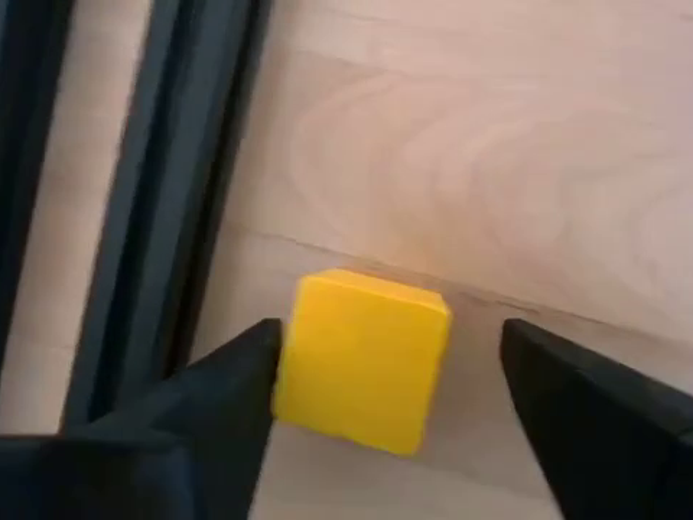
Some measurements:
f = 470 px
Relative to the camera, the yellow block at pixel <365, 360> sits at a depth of 88 mm.
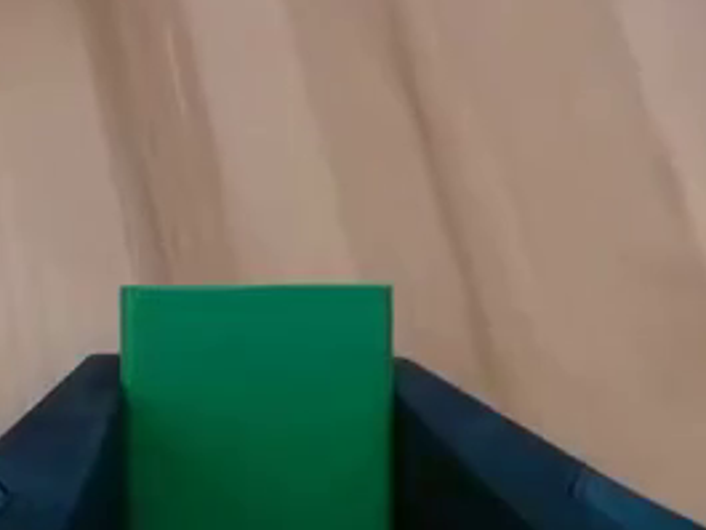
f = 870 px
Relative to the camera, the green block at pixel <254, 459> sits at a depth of 91 mm.
